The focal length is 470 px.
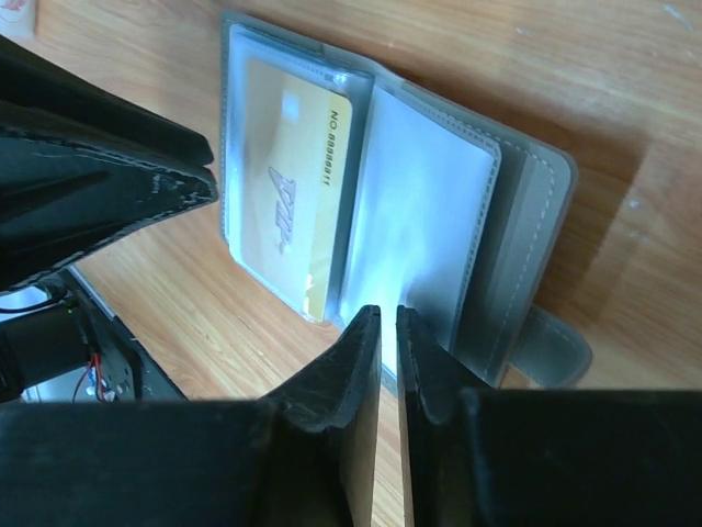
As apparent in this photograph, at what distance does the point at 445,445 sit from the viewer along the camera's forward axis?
4.4 centimetres

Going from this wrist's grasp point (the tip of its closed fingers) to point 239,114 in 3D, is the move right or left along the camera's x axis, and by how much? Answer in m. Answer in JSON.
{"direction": "left", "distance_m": 0.049}

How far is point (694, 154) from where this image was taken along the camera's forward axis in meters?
0.094

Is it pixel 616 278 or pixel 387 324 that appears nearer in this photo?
pixel 616 278

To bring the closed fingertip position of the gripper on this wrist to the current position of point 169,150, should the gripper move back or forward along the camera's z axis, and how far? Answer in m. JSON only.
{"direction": "forward", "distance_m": 0.027}

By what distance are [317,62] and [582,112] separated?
0.266ft

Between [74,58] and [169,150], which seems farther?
[74,58]

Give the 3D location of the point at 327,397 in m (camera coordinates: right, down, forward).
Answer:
(-0.004, 0.022, 0.078)

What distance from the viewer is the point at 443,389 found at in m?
0.081

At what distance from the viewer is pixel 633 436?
31 mm

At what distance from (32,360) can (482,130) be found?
43.5 centimetres

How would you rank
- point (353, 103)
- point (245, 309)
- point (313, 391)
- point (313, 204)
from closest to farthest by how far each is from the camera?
point (313, 391), point (353, 103), point (313, 204), point (245, 309)

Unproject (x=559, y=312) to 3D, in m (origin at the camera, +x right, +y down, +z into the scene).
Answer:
(0.059, 0.014, 0.127)

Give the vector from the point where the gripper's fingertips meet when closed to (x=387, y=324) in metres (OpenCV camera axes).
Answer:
(0.006, 0.003, 0.010)

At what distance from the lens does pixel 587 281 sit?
11.9 centimetres

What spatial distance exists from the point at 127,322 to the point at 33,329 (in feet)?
0.276

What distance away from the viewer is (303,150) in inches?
6.32

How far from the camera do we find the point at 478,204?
11.5 centimetres

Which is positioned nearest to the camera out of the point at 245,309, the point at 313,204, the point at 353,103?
the point at 353,103

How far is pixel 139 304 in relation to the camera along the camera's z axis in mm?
370

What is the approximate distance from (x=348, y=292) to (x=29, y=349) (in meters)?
0.363

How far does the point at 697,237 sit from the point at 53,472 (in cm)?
11.9

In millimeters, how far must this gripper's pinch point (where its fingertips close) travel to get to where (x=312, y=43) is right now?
94

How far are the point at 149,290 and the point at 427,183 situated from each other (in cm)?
27.6

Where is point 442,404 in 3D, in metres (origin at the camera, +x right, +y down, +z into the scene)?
(0.014, 0.022, 0.072)

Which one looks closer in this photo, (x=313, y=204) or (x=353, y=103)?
(x=353, y=103)

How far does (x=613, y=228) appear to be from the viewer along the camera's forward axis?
0.362 ft
